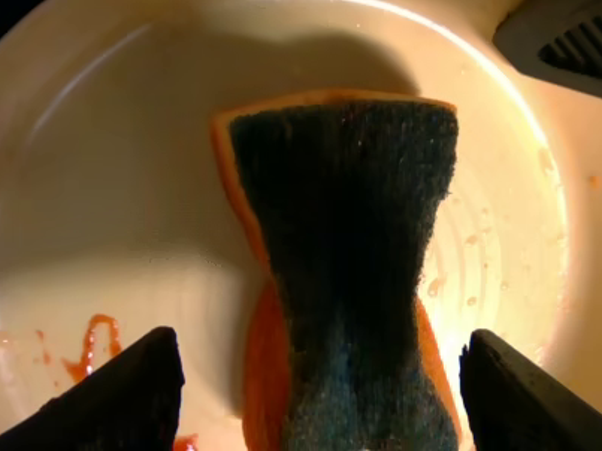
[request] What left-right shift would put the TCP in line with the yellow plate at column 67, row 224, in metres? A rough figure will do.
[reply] left by 0.06 metres
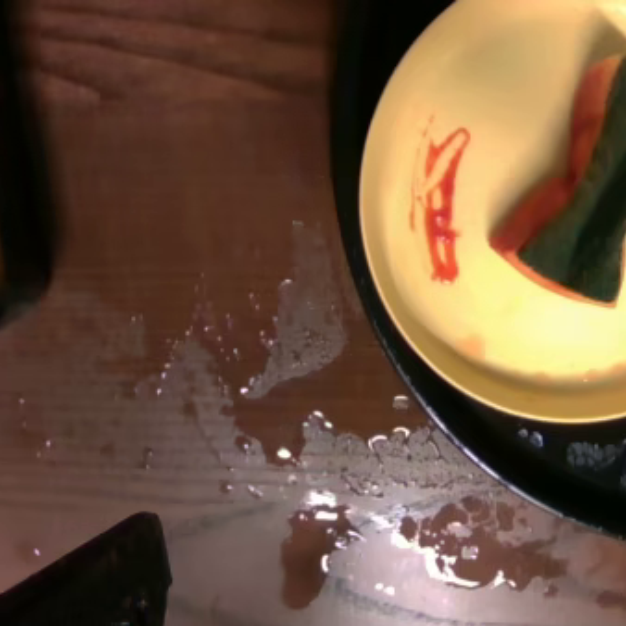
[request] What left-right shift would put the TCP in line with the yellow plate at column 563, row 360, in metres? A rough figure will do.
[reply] right by 0.07 metres
